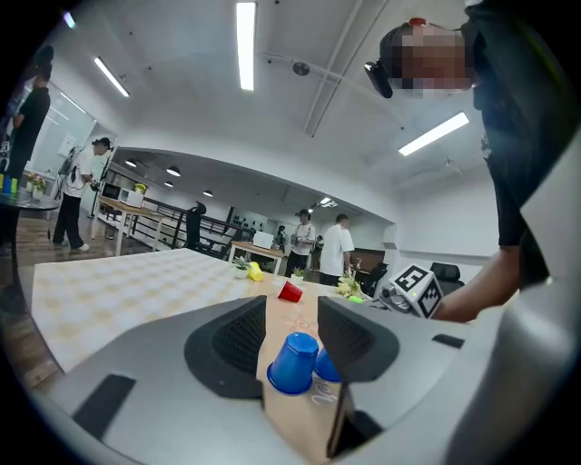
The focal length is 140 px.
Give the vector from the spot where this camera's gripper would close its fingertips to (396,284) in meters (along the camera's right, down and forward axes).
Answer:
(0.187, 0.046, 0.104)

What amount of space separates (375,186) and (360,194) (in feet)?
1.872

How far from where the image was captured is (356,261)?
443.7 centimetres

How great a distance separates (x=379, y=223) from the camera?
390.7 centimetres

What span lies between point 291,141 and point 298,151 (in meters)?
0.293

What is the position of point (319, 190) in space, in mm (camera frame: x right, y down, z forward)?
(541, -873, 2755)

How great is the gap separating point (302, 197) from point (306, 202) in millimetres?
224

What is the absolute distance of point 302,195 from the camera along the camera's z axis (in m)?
5.167

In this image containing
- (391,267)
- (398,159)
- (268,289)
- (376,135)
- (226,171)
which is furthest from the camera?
(226,171)

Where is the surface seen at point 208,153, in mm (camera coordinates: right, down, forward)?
(-1780, -1669, 2387)

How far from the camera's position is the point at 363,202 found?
293.4 centimetres

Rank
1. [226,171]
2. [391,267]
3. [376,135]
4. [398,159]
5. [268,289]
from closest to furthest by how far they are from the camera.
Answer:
[268,289] → [376,135] → [398,159] → [391,267] → [226,171]

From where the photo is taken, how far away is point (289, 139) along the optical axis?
2724 mm

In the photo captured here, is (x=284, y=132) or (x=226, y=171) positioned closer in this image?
(x=284, y=132)

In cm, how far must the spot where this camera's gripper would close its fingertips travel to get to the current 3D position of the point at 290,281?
66.6

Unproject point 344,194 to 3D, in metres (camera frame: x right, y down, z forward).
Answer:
(1.130, -0.823, 2.857)

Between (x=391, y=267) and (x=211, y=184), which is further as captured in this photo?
(x=211, y=184)

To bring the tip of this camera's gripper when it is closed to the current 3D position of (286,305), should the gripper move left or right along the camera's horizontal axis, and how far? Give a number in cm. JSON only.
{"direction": "left", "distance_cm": 3.1}

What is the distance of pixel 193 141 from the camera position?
233.4 centimetres

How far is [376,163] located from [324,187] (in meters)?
1.643

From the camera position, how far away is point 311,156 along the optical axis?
110.02 inches

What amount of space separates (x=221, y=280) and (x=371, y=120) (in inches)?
127.14

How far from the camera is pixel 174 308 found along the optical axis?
0.223 m

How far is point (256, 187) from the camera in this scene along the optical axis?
4.902m

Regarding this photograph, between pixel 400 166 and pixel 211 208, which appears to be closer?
pixel 400 166

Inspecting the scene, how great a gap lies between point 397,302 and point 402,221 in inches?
154.72

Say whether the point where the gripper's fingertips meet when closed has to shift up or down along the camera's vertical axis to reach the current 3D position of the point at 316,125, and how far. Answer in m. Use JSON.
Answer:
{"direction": "up", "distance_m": 2.273}
